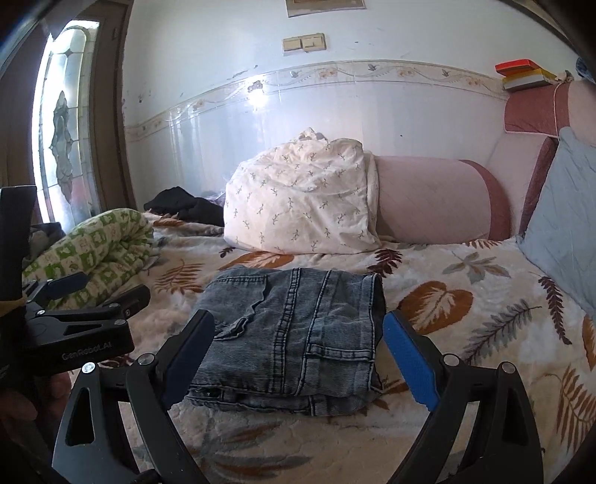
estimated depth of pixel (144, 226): 0.501m.
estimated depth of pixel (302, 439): 0.151m.
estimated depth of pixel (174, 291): 0.377m.
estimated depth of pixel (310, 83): 0.689m.
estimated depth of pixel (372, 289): 0.264m.
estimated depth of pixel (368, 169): 0.540m.
